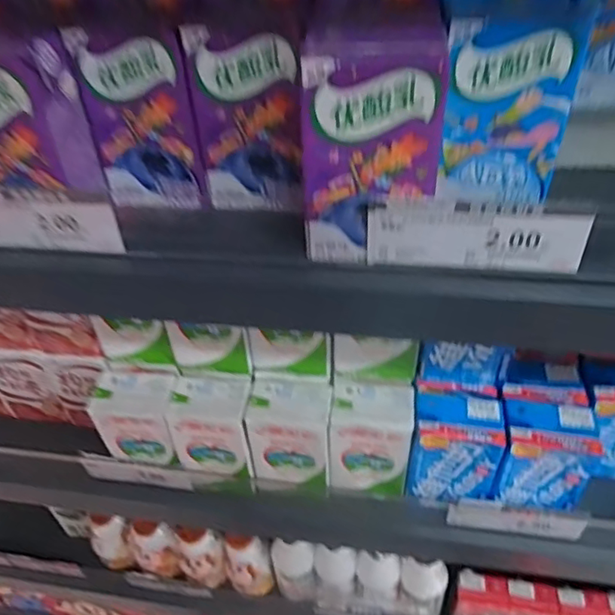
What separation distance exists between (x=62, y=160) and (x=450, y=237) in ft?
0.680

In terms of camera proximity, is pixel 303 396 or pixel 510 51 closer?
pixel 510 51

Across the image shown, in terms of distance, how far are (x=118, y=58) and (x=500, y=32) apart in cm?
19.1

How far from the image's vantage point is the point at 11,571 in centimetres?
78.2

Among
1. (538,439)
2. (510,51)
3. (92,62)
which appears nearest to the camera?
(510,51)

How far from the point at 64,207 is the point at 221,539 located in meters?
0.498

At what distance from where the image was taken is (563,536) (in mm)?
462

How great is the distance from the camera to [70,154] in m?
0.306

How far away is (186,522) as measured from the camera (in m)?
0.654

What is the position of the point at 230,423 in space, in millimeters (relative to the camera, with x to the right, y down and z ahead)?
(-61, 91, 445)

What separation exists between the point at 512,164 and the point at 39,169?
0.832 ft

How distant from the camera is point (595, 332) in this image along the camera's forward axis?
0.307 m

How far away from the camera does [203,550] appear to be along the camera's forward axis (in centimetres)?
67.5

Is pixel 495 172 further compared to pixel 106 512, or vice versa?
pixel 106 512

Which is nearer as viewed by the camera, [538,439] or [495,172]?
[495,172]

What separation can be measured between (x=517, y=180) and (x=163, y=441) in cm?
34.1

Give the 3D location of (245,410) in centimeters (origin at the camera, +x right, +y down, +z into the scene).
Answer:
(-4.9, 8.1, 44.5)

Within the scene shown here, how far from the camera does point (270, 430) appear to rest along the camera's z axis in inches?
17.70

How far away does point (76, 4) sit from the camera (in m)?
0.332

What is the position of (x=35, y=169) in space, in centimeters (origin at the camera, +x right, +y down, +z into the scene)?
(-14.7, -7.5, 30.2)

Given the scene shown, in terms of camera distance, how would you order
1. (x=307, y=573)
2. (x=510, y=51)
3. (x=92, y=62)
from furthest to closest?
1. (x=307, y=573)
2. (x=92, y=62)
3. (x=510, y=51)

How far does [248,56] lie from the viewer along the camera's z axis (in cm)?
28.6

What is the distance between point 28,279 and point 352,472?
293 millimetres
